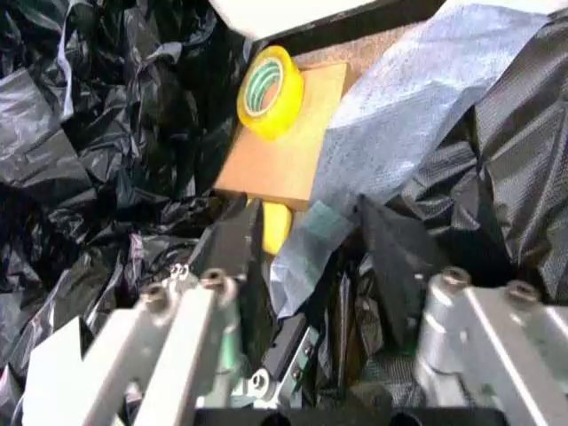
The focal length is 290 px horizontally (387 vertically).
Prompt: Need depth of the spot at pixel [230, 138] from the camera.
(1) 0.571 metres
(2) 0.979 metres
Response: 1

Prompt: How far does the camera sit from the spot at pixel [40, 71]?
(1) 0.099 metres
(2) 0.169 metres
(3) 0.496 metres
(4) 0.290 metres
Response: 3

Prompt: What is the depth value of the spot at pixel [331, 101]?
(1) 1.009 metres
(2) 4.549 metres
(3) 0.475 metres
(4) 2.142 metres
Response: 3

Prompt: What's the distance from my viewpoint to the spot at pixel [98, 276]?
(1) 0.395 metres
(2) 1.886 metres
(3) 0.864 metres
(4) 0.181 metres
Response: 1

